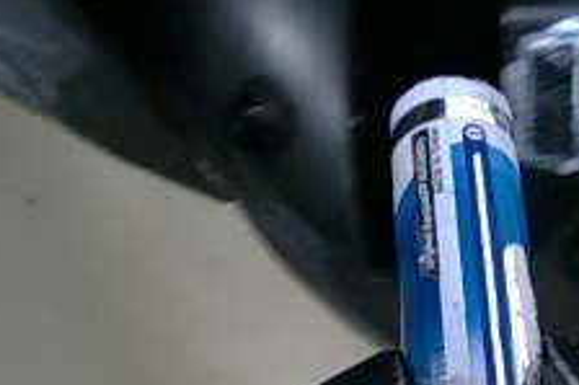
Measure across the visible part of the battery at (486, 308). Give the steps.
Real span ≈ 1.2 cm
Endpoints: (402, 314), (534, 305)
Span in pixels = sqrt((534 - 402)^2 + (314 - 305)^2) = 132 px
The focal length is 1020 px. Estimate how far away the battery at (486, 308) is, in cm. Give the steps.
Distance from the camera = focal length * real span / span in pixels = 1020 * 1.2 / 132 = 9.3 cm
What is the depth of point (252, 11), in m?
0.119
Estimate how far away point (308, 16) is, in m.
0.116
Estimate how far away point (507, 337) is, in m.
0.092
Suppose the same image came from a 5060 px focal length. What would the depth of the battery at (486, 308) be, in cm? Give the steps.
Distance from the camera = focal length * real span / span in pixels = 5060 * 1.2 / 132 = 46.0 cm
